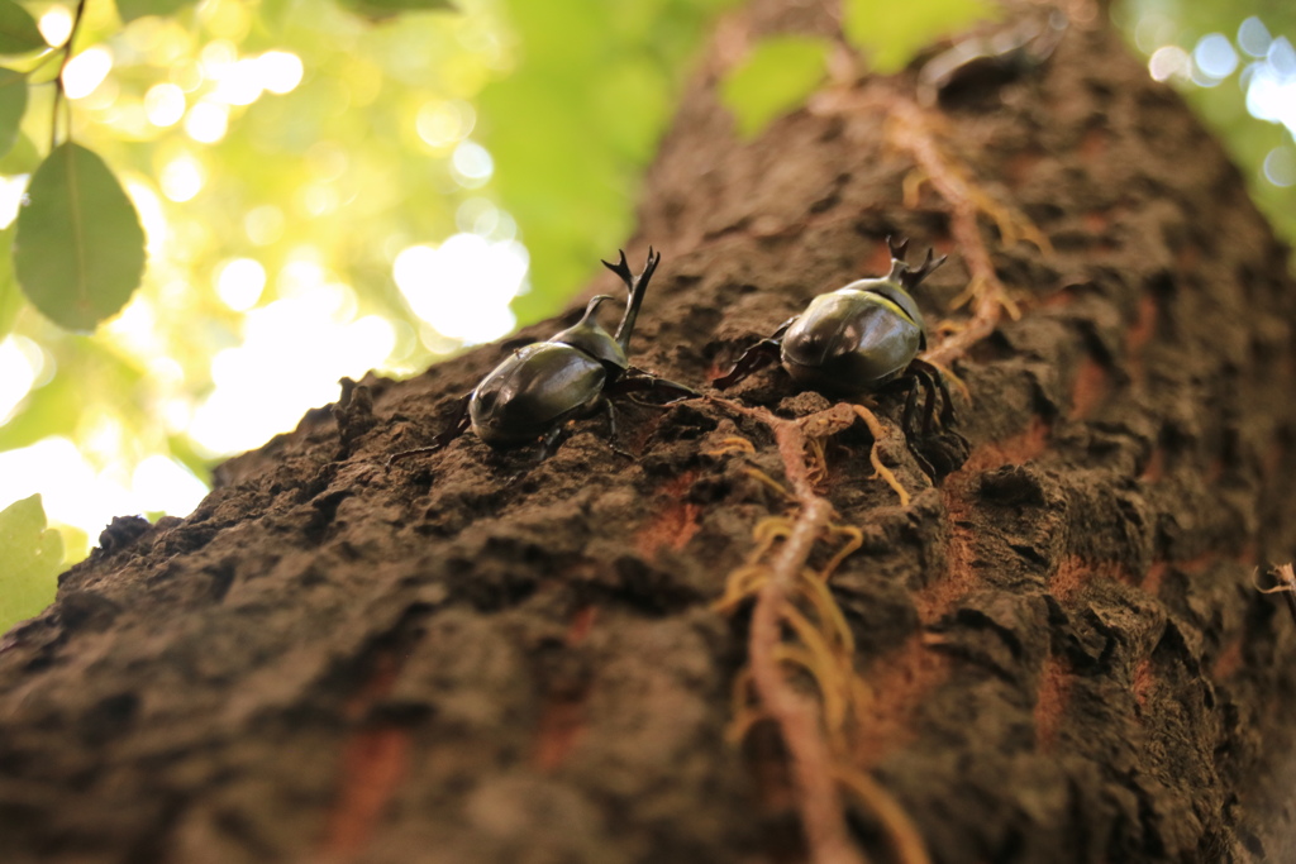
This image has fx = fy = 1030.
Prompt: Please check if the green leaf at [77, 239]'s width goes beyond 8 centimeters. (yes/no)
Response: no

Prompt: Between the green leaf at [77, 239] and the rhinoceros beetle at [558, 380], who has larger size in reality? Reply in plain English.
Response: The rhinoceros beetle is the bigger object.

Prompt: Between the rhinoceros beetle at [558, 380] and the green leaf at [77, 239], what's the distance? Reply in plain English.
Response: Looks like 12.2 centimeters.

